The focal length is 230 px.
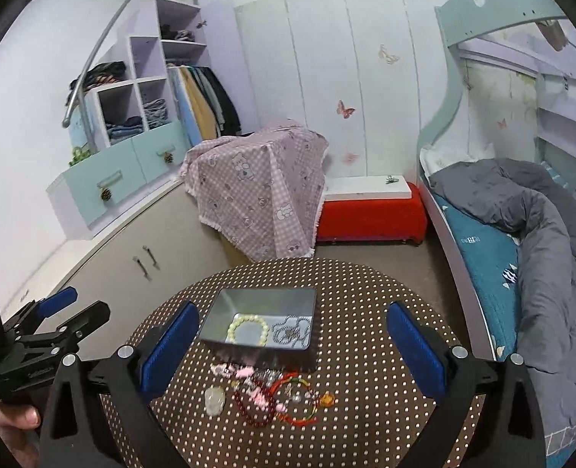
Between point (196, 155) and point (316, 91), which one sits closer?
point (196, 155)

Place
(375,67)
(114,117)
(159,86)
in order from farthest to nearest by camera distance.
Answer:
(375,67) → (159,86) → (114,117)

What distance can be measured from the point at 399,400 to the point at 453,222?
0.96m

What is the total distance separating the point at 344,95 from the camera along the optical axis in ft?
4.33

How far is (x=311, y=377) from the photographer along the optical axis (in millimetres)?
254

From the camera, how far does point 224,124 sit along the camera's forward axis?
4.454 ft

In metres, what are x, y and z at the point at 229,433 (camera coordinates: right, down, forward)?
(-0.071, 0.238, 0.198)

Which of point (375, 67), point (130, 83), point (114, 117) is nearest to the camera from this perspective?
point (130, 83)

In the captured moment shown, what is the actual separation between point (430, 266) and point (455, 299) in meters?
0.29

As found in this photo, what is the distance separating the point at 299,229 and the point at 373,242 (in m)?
0.74

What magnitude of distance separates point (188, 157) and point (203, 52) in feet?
3.08

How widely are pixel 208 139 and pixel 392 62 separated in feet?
4.10

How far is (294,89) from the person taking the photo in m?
1.37

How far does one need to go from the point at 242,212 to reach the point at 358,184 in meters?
0.81

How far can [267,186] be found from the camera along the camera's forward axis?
1.01 meters

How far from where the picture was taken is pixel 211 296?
0.41m

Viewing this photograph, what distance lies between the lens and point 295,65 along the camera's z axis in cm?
127.1

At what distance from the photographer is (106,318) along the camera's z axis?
13.7cm

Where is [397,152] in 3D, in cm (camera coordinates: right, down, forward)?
(75.2, -56.4, 143.2)

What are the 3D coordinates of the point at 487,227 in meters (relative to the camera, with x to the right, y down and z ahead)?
(0.898, -0.034, 0.773)

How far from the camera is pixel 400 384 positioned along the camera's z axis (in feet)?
0.70

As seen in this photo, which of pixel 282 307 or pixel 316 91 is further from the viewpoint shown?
pixel 316 91

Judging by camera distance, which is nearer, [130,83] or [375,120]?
[130,83]
